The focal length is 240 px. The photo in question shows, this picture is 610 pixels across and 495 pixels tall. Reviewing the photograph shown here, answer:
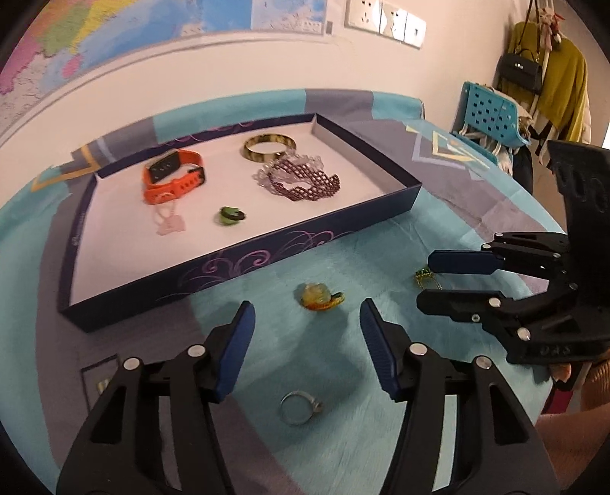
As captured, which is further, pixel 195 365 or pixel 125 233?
pixel 125 233

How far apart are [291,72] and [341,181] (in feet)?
0.833

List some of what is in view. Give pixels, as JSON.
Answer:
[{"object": "silver ring", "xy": [301, 407]}]

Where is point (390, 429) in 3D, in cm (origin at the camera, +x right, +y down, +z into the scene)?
(4.4, 9.7, 9.0)

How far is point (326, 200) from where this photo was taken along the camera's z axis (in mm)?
204

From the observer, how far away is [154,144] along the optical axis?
0.262 m

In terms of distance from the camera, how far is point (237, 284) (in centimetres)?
14.3

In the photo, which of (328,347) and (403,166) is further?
(403,166)

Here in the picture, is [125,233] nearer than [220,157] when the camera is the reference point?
Yes

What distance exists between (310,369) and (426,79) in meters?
0.713

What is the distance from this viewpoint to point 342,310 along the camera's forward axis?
138 mm

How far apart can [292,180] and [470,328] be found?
0.194 meters

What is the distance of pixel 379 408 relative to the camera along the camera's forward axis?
0.323ft

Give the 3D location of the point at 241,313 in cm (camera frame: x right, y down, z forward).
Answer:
(-3.0, 3.1, 10.2)

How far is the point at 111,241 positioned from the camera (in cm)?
15.0

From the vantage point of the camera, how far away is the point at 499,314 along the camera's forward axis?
0.084m

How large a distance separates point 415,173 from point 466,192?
0.249ft

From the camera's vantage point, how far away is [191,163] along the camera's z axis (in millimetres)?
221
